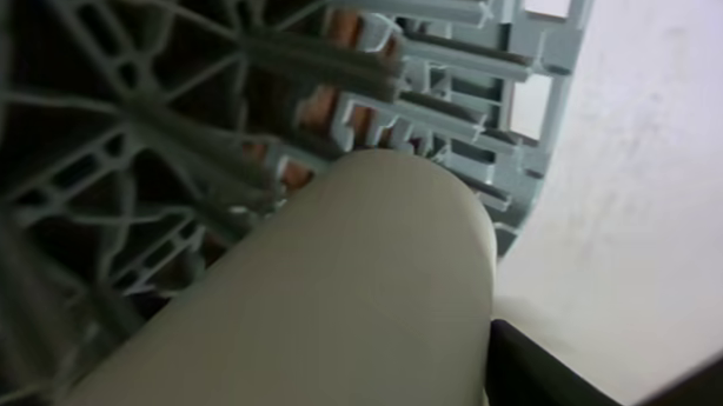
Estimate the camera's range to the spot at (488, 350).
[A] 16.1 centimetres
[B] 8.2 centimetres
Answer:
[B] 8.2 centimetres
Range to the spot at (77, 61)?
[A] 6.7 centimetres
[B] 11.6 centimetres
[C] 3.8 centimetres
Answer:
[B] 11.6 centimetres
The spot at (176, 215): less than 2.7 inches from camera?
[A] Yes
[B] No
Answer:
[B] No
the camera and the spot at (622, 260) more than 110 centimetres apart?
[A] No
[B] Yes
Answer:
[A] No
